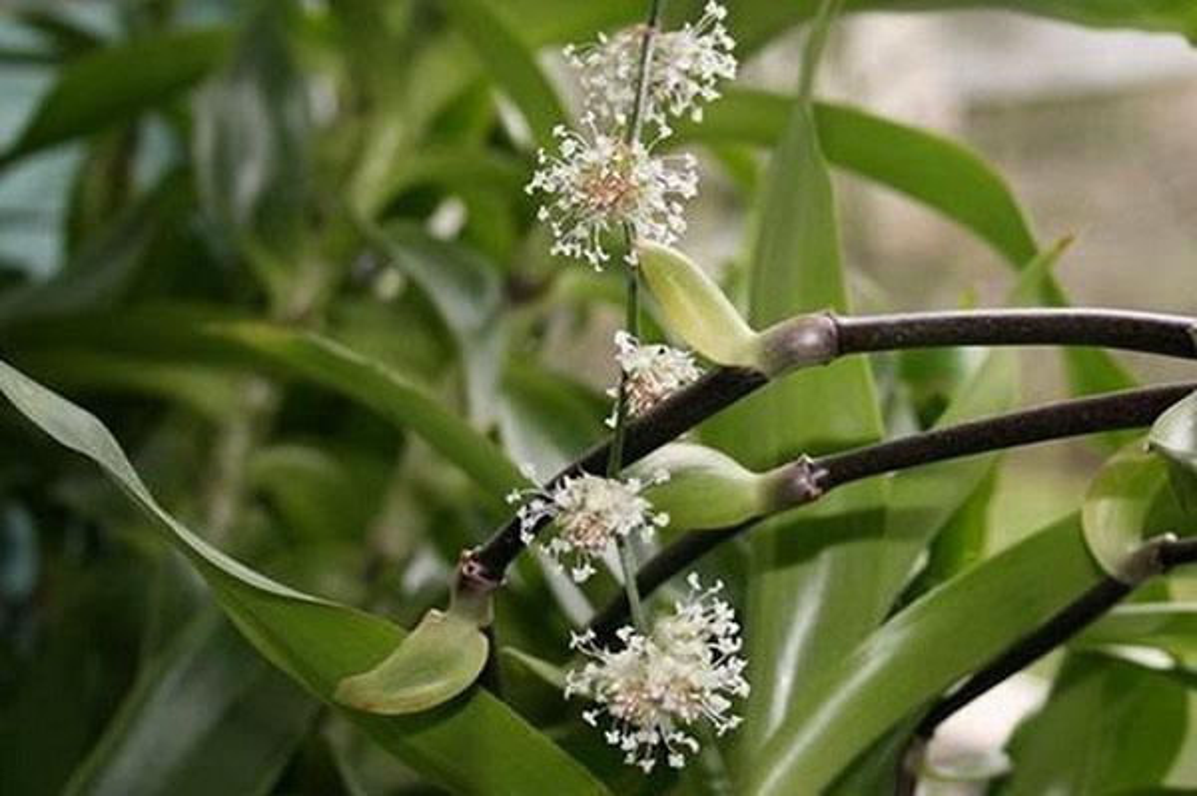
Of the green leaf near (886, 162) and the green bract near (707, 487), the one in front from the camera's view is the green bract.
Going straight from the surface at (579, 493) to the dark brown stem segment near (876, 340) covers eight centimetres.
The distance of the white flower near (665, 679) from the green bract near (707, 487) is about eight centimetres.
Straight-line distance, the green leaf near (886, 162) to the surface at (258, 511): thirty-seven centimetres.
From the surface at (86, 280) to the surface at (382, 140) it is fourteen centimetres.
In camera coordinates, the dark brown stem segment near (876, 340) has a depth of seventy-three centimetres.
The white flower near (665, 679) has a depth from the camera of sixty-nine centimetres.
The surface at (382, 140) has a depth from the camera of one hundred twenty-seven centimetres.
